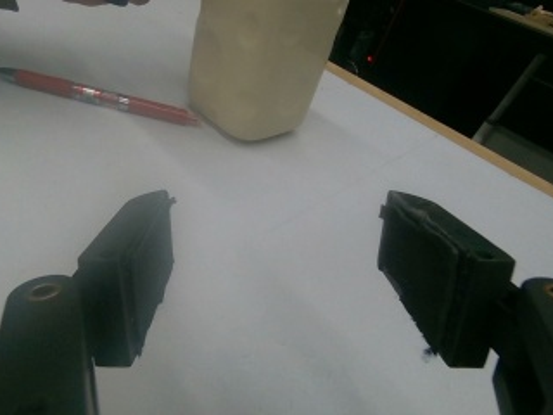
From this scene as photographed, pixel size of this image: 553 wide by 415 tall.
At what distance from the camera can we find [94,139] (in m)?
0.235

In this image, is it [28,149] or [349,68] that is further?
[349,68]

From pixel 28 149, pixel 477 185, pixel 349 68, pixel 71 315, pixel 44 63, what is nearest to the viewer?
pixel 71 315

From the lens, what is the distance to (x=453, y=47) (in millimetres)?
1520

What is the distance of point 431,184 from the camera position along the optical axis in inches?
12.74

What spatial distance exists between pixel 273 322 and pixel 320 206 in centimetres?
10.1

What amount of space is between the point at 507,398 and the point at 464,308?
16 millimetres

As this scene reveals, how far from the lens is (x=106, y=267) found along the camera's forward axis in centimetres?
6.6

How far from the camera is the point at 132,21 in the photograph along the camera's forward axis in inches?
16.29

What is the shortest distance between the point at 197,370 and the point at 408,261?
0.097 metres

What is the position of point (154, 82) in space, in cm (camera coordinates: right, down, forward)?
(-10.7, -11.0, 32.0)

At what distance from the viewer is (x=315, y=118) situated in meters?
0.357

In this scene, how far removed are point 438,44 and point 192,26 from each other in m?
1.428

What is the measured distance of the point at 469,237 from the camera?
7.9 centimetres

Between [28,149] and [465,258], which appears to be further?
[28,149]

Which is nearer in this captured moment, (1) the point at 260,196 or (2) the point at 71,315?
(2) the point at 71,315

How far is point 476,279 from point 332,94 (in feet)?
1.233

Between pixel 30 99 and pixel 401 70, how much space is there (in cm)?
177.9

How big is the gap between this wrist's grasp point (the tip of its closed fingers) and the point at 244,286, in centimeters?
8.0

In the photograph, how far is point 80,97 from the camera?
0.261 metres

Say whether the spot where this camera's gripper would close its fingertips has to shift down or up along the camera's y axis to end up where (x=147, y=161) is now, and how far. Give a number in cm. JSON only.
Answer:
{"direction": "up", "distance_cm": 3.6}

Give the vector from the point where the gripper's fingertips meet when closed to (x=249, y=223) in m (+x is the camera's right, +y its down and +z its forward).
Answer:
(-0.016, 0.003, 0.107)

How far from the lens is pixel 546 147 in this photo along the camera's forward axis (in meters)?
1.438

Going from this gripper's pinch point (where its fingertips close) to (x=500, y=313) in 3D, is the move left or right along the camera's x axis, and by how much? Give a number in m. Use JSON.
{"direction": "right", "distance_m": 0.041}

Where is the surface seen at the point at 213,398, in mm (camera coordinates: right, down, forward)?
(-24, 72, 139)

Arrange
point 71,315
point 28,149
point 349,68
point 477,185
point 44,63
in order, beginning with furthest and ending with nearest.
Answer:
point 349,68 > point 477,185 > point 44,63 > point 28,149 > point 71,315

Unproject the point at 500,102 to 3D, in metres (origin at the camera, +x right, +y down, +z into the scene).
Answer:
(0.827, -0.389, 1.456)
